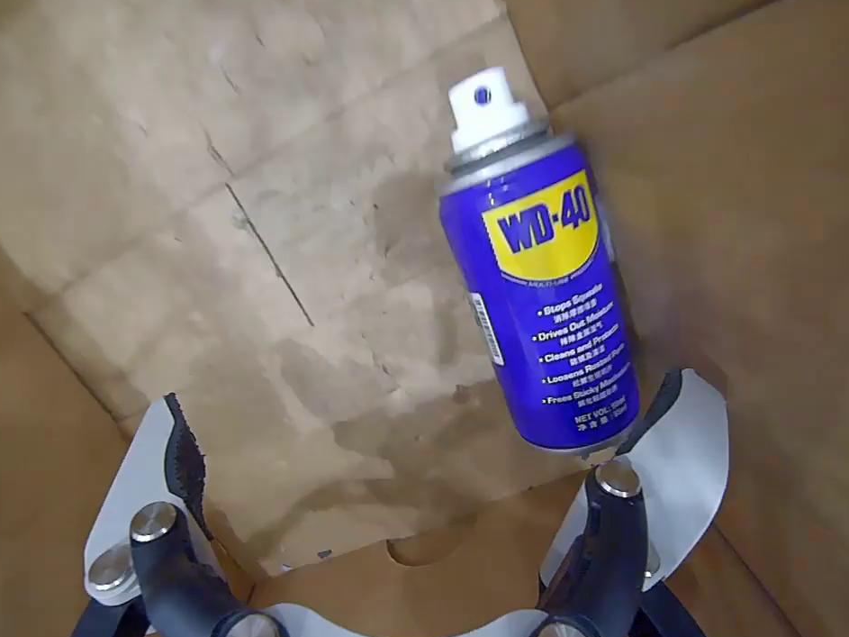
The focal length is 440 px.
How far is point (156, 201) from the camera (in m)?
0.16
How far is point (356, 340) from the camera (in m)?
0.18
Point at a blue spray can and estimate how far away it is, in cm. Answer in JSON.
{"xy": [544, 289], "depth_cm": 12.0}
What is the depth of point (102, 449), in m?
0.19
